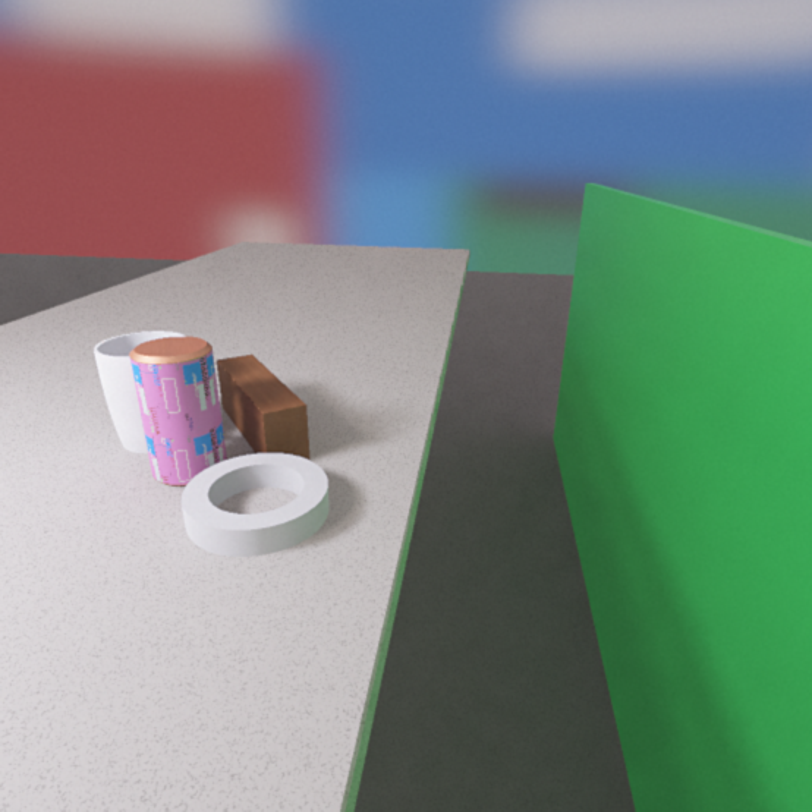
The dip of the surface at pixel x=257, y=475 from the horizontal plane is 90°.
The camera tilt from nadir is 66°.
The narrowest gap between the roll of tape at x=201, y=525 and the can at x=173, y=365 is 1.3 centimeters.
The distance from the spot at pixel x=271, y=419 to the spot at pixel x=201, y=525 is 12.6 centimeters.
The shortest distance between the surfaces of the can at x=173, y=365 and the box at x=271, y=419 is 2.9 centimeters.
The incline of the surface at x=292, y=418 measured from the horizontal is 90°.
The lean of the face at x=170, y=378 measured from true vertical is 0°.
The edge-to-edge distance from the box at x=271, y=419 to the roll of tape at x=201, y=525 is 0.9 centimeters.
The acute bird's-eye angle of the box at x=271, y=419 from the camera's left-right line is 59°.
